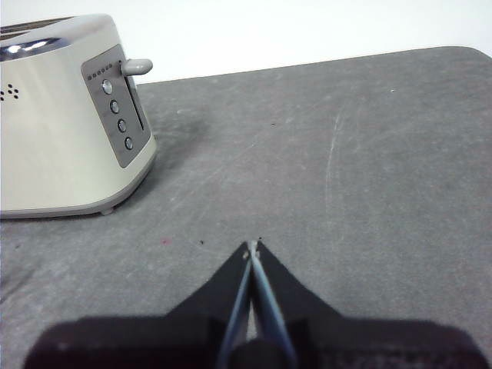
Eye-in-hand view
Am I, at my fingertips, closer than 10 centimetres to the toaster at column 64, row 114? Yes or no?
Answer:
no
